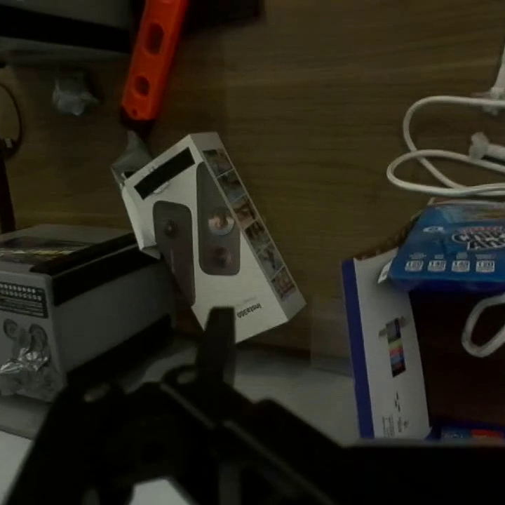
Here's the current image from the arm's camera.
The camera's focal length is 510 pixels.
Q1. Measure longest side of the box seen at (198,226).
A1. 23 cm

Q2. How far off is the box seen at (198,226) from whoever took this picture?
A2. 58 cm

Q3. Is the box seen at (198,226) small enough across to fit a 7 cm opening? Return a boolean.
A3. False

